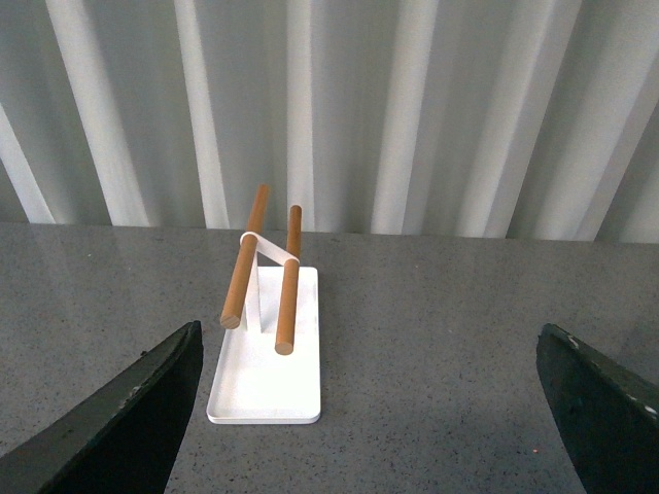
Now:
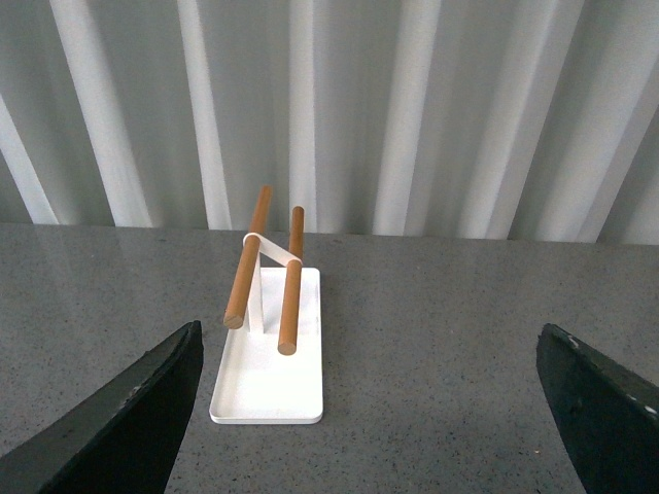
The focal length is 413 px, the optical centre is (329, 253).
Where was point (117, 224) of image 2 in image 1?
[115, 224]
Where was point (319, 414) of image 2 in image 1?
[317, 413]
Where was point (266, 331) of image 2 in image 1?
[263, 331]
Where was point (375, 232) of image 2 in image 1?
[373, 230]
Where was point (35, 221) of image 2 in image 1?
[31, 221]
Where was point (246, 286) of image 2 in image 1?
[243, 285]
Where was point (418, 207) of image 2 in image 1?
[416, 206]
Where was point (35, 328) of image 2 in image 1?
[31, 328]
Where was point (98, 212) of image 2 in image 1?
[95, 211]
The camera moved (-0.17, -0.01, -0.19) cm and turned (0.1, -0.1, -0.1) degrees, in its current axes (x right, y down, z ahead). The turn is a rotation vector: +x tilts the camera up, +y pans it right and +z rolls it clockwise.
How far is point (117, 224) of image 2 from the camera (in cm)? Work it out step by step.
In image 1: (115, 224)
Lens distortion: small
With the camera's turn undone = (115, 224) rotated by (-0.1, 0.1, 0.1) degrees = (116, 224)
Parallax in x = 116 - 117 = -1 px, too small to triangulate
Depth by eye ≈ 70.2 cm
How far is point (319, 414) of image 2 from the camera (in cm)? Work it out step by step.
In image 1: (317, 413)
Lens distortion: small
With the camera's turn undone = (317, 413) rotated by (-0.1, 0.1, 0.1) degrees = (317, 414)
Parallax in x = 317 - 319 = -2 px, too small to triangulate
Depth by eye ≈ 39.6 cm
